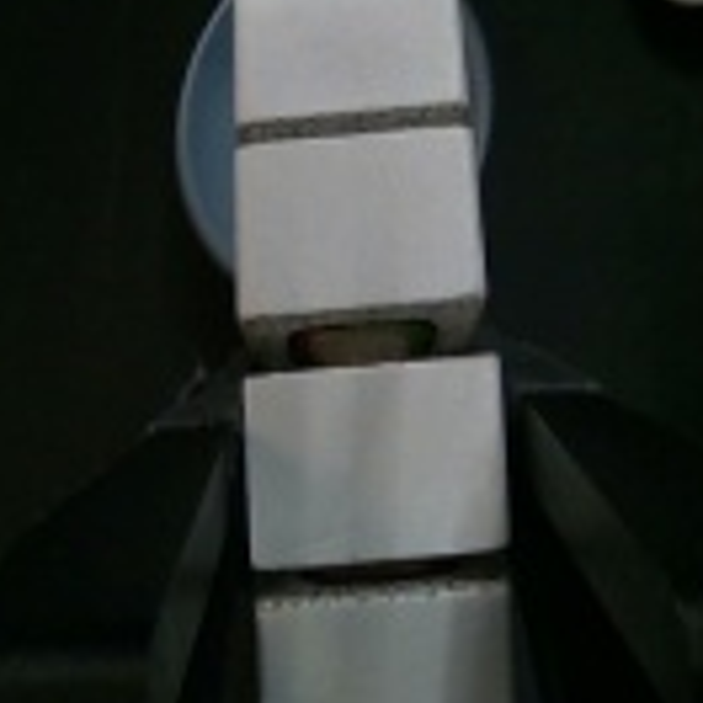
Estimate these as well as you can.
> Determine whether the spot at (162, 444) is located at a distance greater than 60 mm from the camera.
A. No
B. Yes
B
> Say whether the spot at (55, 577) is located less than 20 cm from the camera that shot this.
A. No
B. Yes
B
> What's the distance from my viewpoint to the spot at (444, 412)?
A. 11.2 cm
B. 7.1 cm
A
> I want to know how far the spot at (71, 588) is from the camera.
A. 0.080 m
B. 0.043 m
A
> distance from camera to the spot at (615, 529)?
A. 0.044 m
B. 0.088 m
B
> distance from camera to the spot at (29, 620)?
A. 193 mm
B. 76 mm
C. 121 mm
B
